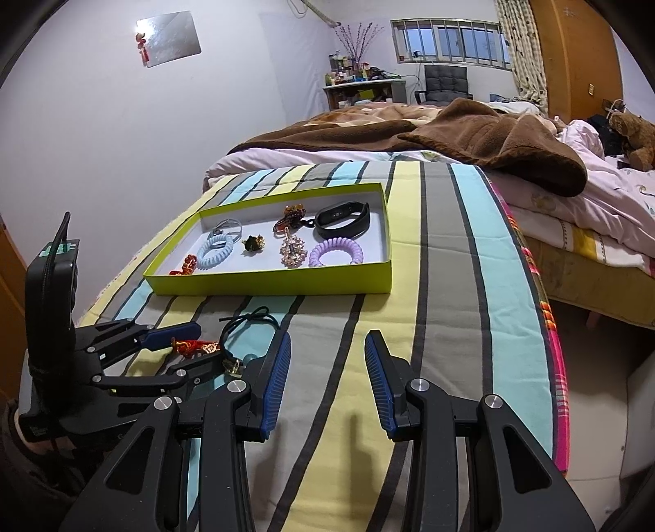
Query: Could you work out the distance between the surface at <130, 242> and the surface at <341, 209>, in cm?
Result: Approximately 131.7 centimeters
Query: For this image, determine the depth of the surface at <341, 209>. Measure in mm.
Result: Approximately 289 millimeters
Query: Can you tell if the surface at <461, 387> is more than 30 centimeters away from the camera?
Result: Nope
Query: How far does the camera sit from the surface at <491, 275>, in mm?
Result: Approximately 187 millimeters
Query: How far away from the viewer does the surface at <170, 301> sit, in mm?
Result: Approximately 251 millimeters
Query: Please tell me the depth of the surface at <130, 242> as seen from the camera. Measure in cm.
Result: Approximately 105.3 centimeters
